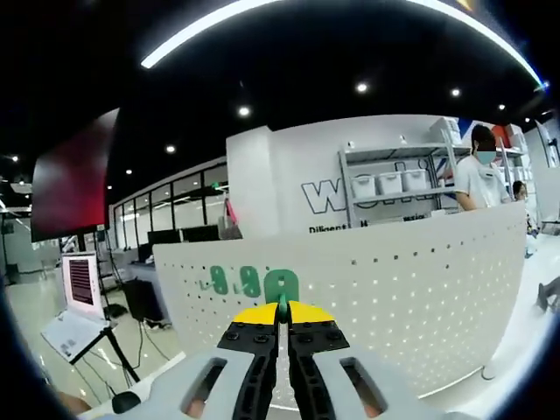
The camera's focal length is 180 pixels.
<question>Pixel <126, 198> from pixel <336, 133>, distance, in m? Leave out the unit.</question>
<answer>6.54</answer>
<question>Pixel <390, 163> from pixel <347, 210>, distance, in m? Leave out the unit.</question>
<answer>0.96</answer>
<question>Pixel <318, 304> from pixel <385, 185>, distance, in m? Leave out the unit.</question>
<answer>2.00</answer>
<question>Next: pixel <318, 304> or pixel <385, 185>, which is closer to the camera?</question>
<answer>pixel <318, 304></answer>
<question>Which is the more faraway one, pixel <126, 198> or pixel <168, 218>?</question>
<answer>pixel <126, 198></answer>
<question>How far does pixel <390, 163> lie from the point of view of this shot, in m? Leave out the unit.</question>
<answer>2.26</answer>
